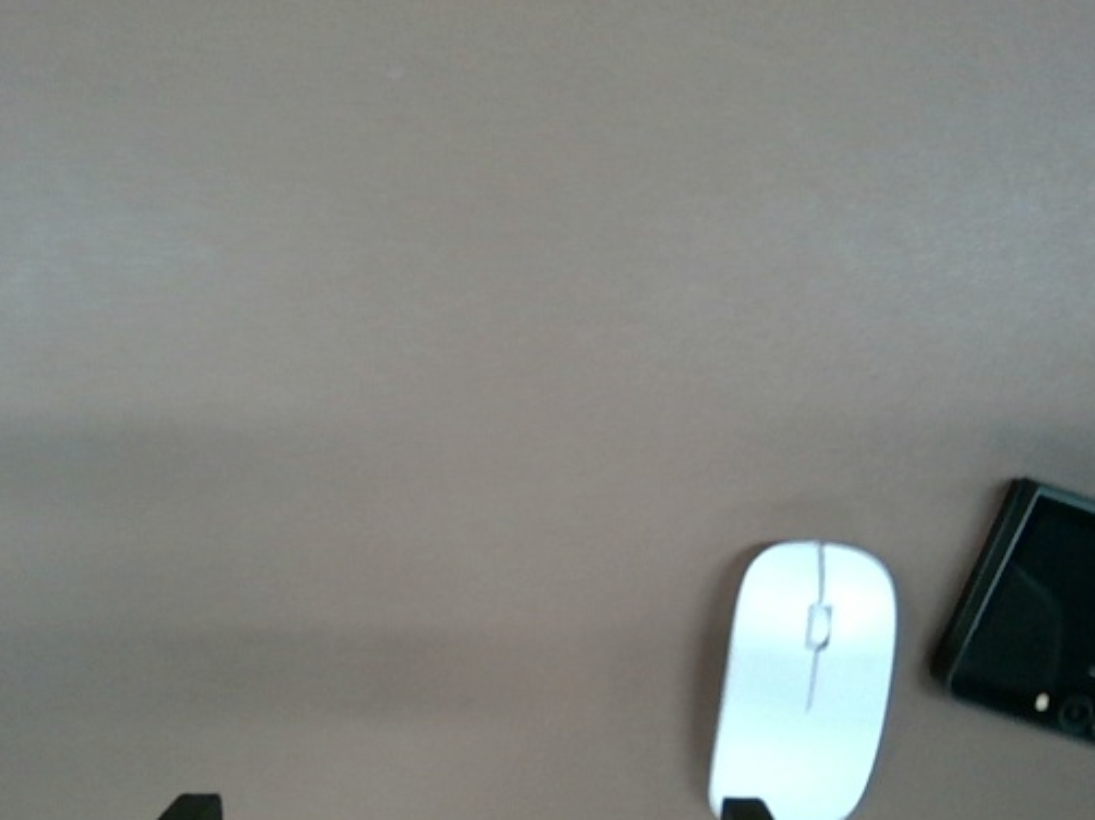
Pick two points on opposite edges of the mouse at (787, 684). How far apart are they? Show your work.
Physical size ~ 5.8 cm
Edges: (724, 675), (888, 699)
Size in the image = sqrt((888 - 724)**2 + (699 - 675)**2) = 166 px
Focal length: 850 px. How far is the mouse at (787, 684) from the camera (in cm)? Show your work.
Depth = focal length * physical size / size in the image = 850 * 5.8 / 166 = 29.7 cm
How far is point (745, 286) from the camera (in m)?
0.289
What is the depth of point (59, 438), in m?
0.306
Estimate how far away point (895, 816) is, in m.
0.326
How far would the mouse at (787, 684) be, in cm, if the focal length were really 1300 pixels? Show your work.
Depth = focal length * physical size / size in the image = 1300 * 5.8 / 166 = 45.4 cm
